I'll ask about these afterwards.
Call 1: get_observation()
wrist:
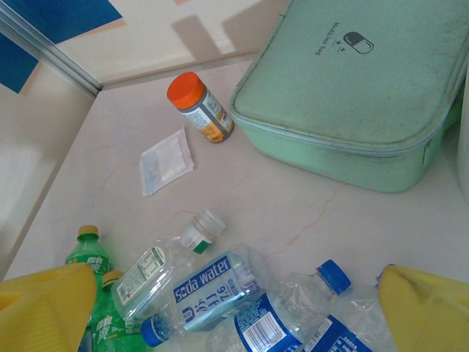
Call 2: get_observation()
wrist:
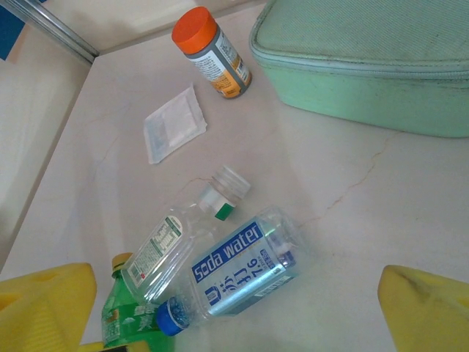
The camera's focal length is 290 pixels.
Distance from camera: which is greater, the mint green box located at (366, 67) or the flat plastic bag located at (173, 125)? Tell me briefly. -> the flat plastic bag
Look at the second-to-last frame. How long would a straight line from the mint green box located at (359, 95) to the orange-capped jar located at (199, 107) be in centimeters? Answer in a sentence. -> I get 20.6 centimetres.
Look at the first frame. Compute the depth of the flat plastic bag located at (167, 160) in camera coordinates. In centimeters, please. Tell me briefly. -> 49.6 centimetres or so.
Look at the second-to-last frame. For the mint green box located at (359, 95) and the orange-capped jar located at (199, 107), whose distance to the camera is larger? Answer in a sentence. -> My answer is the orange-capped jar.
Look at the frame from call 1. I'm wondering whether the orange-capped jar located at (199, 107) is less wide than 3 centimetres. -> Nope
